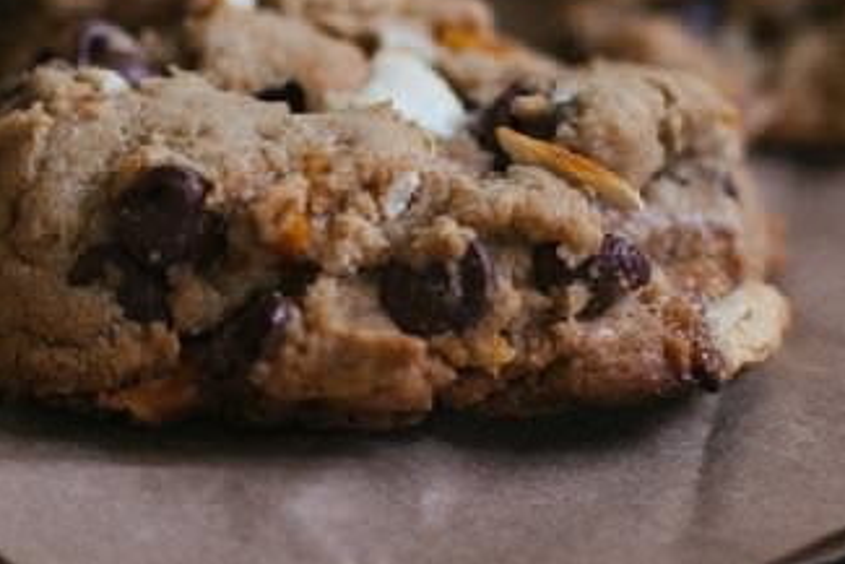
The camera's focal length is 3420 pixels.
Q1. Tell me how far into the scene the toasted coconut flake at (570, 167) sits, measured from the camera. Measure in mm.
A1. approx. 296 millimetres

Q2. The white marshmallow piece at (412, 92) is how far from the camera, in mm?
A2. approx. 309 millimetres

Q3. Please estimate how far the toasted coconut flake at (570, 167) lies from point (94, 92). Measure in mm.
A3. approx. 43 millimetres

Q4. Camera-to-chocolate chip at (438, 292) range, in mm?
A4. approx. 286 millimetres

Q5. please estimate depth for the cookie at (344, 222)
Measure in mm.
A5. approx. 288 millimetres

